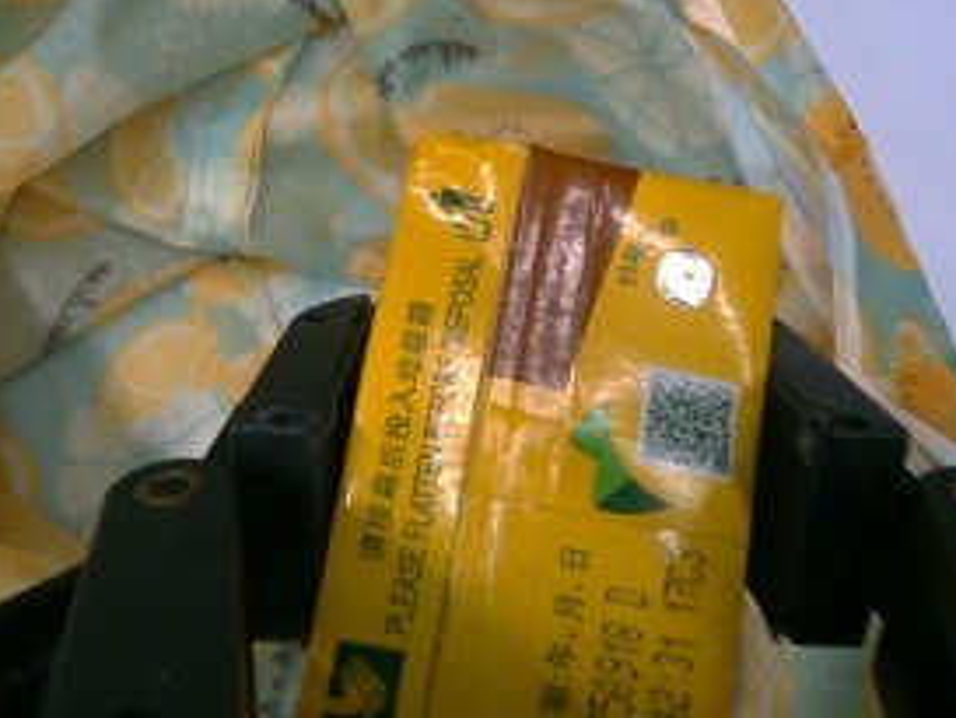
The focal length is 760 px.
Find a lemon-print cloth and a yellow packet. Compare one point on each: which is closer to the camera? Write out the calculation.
Lemon-print cloth: pixel (64, 131), depth ≈ 13.7 cm
Yellow packet: pixel (534, 583), depth ≈ 7.4 cm
Comparison: 7.4 < 13.7
Answer: yellow packet
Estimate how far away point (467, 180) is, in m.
0.083
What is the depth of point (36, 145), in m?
0.134
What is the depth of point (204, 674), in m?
0.048
